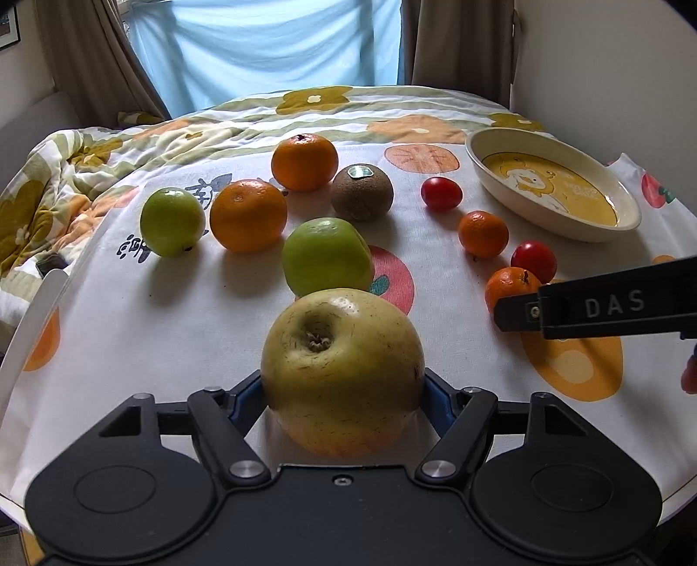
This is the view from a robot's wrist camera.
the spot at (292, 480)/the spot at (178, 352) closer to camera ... The spot at (292, 480)
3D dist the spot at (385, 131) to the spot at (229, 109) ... 0.666 meters
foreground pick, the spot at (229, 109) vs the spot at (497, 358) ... The spot at (497, 358)
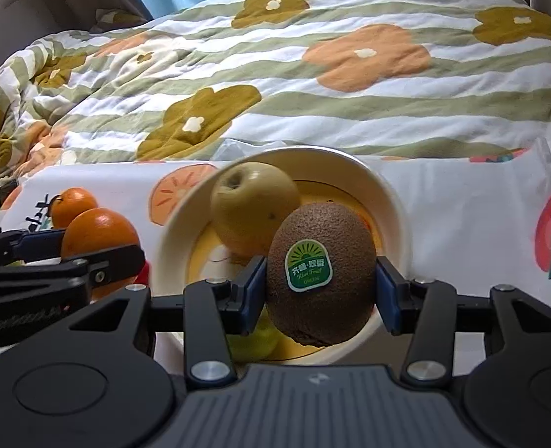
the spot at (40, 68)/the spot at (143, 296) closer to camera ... The spot at (143, 296)
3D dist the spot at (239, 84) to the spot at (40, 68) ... 0.928 meters
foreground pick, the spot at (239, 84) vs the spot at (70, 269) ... The spot at (70, 269)
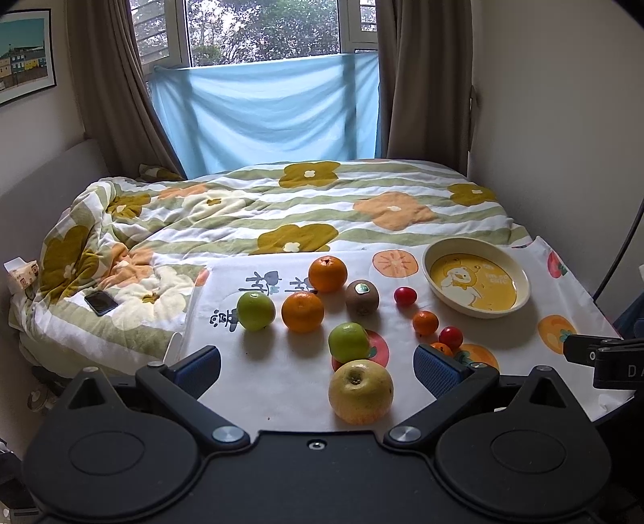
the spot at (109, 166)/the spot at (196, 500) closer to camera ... The spot at (196, 500)
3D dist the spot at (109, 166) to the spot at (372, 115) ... 1.614 meters
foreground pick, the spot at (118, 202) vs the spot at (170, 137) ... The spot at (118, 202)
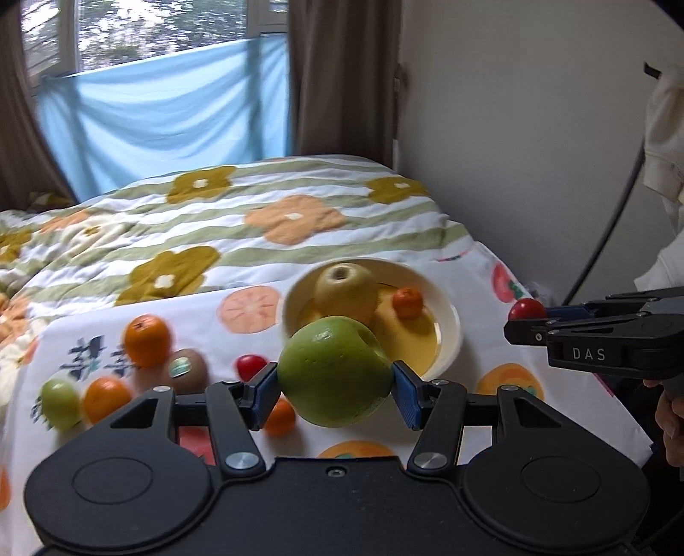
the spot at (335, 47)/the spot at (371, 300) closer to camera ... The spot at (371, 300)
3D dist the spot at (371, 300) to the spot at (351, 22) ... 1.384 meters
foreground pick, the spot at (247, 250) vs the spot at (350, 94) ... The spot at (247, 250)
